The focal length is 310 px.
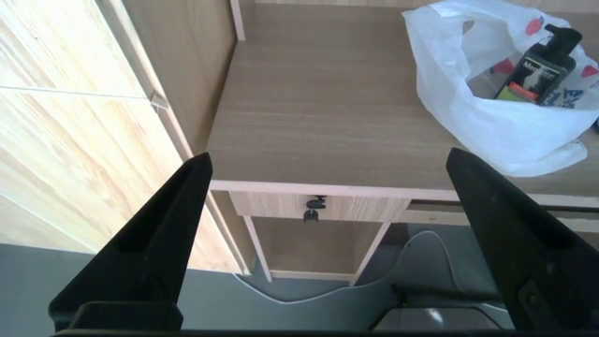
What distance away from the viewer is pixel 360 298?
0.988m

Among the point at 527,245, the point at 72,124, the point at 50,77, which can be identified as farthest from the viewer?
the point at 72,124

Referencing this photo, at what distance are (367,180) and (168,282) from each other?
14.06 inches

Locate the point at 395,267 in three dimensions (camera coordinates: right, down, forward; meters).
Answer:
(0.333, 0.302, 1.037)

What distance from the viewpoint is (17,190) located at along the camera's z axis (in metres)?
0.622

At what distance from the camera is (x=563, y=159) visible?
404 millimetres

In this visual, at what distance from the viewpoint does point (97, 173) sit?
0.519 meters

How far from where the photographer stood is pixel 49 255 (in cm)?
110.0

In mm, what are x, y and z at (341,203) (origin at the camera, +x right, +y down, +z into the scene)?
(72, 43, 492)

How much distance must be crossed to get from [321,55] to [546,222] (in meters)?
0.541

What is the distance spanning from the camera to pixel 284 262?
94.6cm

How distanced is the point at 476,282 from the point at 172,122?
3.432 ft

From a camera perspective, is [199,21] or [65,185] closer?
[199,21]

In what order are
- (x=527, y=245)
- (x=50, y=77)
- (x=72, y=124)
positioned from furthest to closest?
(x=72, y=124) > (x=50, y=77) > (x=527, y=245)

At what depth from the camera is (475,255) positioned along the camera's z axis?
105.9cm

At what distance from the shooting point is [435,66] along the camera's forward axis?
36.0cm

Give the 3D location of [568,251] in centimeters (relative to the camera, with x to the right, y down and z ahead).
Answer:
(6.8, 1.8, 7.6)

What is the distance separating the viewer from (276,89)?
1.707ft

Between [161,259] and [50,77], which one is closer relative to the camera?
[161,259]

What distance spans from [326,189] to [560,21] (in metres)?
0.438

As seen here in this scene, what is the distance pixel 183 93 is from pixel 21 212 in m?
0.634

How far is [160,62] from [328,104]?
0.833 feet

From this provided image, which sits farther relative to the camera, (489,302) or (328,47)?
(489,302)
